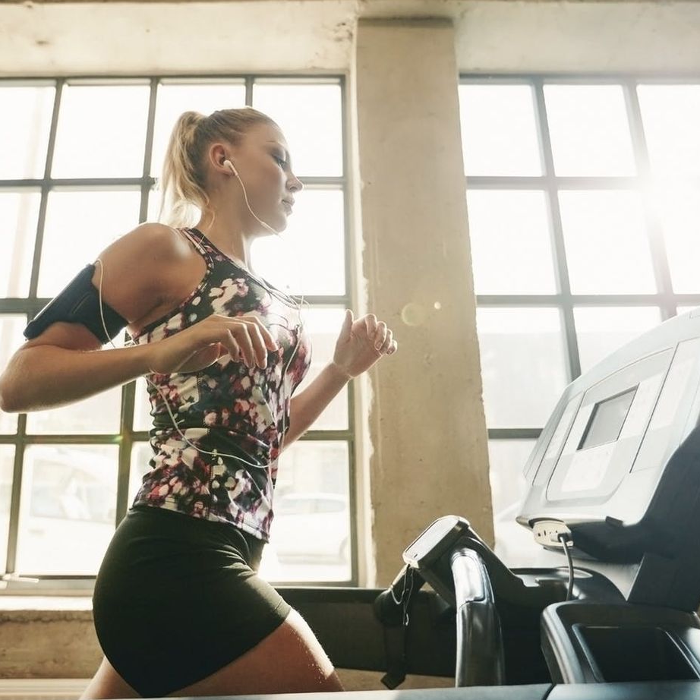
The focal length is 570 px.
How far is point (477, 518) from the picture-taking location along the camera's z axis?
62.7 inches

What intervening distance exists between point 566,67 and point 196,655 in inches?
98.0

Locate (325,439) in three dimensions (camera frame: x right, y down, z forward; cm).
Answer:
(-8, 30, 194)

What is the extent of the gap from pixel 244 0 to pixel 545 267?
57.1 inches

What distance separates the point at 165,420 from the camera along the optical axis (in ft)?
2.82

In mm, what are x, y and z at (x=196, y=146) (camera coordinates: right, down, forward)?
(-308, -408, 1143)

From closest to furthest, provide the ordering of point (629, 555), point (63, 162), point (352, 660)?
point (629, 555)
point (352, 660)
point (63, 162)

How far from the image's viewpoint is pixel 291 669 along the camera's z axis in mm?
717

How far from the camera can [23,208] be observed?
2.20 m

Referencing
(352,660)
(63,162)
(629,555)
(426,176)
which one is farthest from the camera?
(63,162)

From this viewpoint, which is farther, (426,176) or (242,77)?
(242,77)

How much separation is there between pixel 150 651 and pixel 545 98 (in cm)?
242

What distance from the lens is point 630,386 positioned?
0.83m

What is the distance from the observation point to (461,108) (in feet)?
7.72

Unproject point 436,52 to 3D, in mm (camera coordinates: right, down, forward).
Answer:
(312, -1070, 2027)

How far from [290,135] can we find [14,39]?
1.08 metres

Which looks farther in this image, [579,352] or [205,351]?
[579,352]

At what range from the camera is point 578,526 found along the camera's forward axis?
0.72m

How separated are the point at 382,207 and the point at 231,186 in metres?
0.84

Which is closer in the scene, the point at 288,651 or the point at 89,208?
the point at 288,651

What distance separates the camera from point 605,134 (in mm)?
2313

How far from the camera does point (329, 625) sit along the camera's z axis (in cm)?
104

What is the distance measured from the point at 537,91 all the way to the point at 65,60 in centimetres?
191
